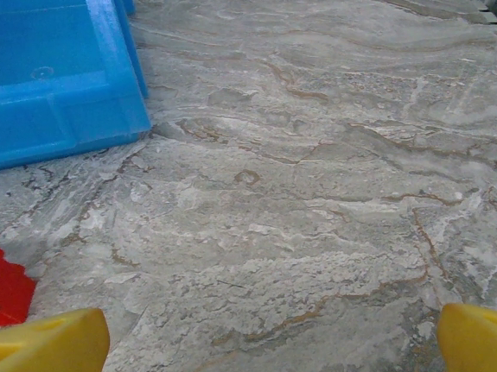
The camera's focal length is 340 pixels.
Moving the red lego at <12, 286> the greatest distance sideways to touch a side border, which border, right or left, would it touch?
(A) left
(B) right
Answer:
(B)
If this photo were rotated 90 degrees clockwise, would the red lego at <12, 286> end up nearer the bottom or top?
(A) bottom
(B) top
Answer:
(B)
